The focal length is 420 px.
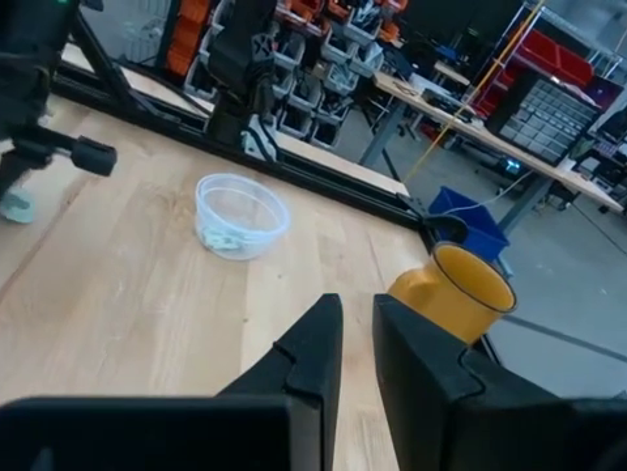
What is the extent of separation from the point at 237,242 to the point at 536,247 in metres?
3.845

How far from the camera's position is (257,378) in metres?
0.063

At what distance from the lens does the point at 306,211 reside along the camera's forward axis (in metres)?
0.617

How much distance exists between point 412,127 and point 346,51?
96.56 inches

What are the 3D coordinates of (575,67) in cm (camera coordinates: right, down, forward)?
(239.6, -153.4, 382.1)

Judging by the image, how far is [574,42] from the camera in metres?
4.511

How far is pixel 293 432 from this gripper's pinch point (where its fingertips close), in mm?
75

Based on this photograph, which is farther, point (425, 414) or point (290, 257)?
point (290, 257)

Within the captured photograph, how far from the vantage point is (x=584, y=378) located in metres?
2.350

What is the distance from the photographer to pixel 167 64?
236.8 centimetres

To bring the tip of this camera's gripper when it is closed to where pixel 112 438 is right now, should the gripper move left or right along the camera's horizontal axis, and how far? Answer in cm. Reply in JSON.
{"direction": "left", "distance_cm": 2.8}

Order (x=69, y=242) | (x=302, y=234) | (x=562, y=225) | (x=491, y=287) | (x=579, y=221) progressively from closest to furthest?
(x=69, y=242)
(x=491, y=287)
(x=302, y=234)
(x=562, y=225)
(x=579, y=221)

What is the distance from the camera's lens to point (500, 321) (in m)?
2.438

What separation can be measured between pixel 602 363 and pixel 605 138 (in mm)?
3290

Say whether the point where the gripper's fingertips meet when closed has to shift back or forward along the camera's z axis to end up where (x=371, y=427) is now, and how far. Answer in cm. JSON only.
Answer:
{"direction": "forward", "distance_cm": 26.4}

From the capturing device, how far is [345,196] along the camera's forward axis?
0.686m

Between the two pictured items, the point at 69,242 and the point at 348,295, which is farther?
the point at 348,295

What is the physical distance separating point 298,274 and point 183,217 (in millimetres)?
146

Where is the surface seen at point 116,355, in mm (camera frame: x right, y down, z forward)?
(-149, 91, 317)

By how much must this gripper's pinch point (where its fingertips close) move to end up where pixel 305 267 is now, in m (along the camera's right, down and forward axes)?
(-0.021, 0.020, 0.398)

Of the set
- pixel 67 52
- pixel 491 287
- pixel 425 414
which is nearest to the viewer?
pixel 425 414

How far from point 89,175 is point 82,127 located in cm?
10.3

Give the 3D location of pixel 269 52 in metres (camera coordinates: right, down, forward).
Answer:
(-0.058, -0.240, 0.556)

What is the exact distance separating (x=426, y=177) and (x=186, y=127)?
319.5 cm

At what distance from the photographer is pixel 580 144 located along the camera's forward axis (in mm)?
2533

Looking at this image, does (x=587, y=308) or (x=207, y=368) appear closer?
(x=207, y=368)

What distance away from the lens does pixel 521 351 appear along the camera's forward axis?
2.293m
